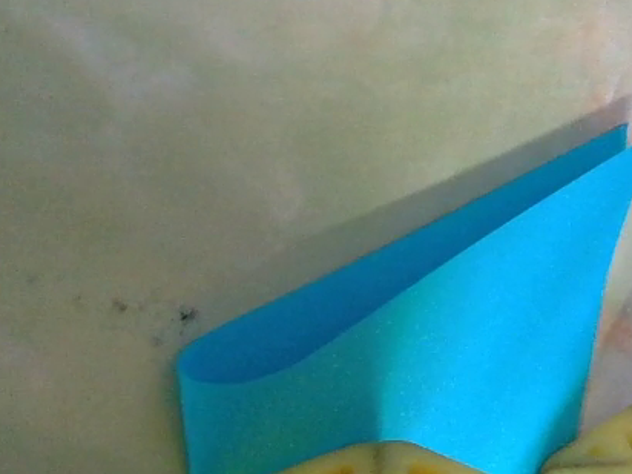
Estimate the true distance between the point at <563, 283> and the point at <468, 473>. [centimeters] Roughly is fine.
5 cm.
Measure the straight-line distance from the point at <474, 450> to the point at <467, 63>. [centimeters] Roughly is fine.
8 cm.
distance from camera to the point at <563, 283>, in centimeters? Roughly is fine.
11 cm.
